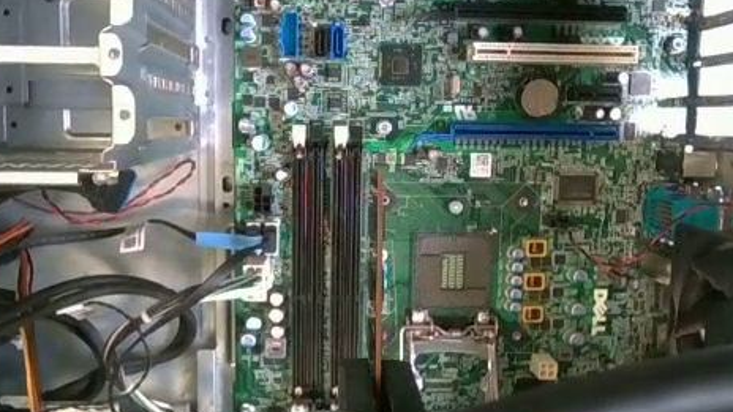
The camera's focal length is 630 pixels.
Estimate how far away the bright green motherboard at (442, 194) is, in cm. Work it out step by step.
True span: about 22.3 cm
Edges: (237, 194), (643, 194)
Span in pixels = 643 - 237 = 406 px
Distance from the camera = focal length * true span / span in pixels = 630 * 22.3 / 406 = 34.6 cm
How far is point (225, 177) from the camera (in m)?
0.346
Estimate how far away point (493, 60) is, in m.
0.322
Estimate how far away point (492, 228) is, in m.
0.342
